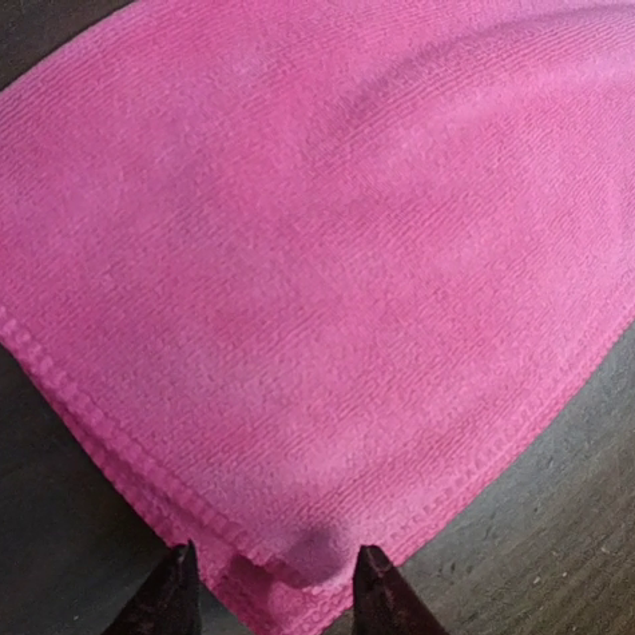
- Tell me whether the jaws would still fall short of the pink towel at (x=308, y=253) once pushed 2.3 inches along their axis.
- No.
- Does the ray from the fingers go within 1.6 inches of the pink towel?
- No.
